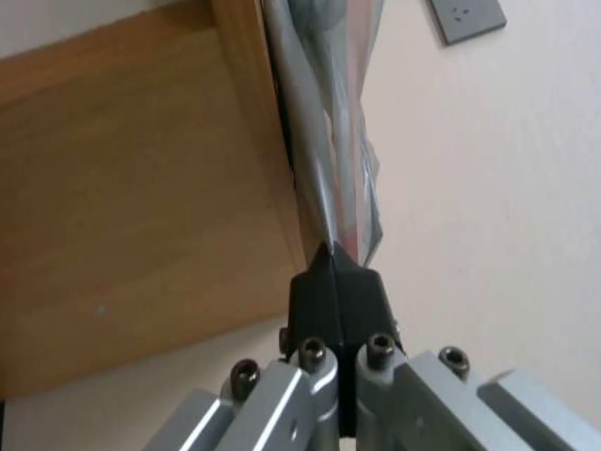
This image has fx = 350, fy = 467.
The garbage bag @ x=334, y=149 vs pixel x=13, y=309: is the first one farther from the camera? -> No.
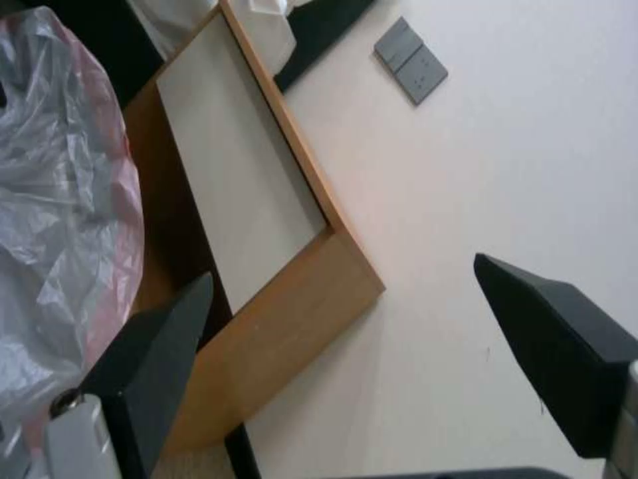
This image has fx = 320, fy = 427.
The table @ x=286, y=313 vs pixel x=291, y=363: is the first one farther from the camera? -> No.
